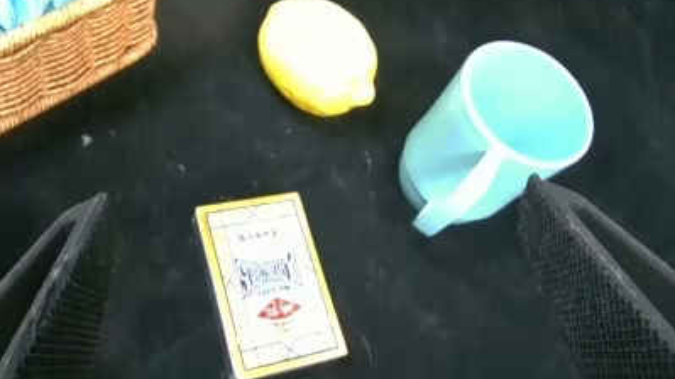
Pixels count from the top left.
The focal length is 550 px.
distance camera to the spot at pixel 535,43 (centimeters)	49
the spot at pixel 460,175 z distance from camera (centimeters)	31
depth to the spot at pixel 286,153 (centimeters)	35
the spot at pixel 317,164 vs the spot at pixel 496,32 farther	spot at pixel 496,32
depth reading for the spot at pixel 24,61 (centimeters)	26
